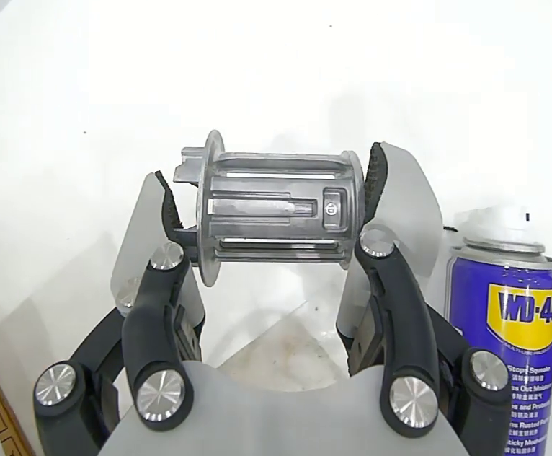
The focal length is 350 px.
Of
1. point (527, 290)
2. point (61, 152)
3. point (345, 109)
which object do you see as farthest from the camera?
point (61, 152)

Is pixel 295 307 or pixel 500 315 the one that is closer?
pixel 500 315

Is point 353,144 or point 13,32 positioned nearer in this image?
point 353,144

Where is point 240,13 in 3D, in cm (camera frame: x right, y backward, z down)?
(-2.7, -20.2, -13.3)

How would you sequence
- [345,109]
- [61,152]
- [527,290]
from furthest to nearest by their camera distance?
[61,152] > [345,109] > [527,290]

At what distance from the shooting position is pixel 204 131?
0.214 meters

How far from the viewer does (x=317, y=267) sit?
0.661ft

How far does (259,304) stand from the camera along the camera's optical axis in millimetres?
212

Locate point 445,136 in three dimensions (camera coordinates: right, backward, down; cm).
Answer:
(8.9, -17.8, -4.7)

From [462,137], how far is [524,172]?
3.7 centimetres

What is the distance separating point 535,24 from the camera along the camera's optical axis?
0.527 feet

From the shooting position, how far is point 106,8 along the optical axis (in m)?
0.224

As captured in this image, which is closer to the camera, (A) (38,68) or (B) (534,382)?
(B) (534,382)

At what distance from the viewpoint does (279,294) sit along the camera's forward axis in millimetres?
209

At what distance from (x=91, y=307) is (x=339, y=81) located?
211mm

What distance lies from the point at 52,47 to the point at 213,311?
0.218m

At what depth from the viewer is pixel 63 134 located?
0.786 ft

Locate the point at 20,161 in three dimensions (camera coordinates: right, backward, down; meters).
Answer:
(-0.186, -0.250, -0.046)

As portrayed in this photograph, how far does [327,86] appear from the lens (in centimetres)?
19.3

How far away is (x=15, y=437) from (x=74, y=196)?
16.6 cm

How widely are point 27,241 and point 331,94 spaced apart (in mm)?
229

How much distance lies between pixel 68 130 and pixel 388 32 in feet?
0.722

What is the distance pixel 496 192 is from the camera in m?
0.174
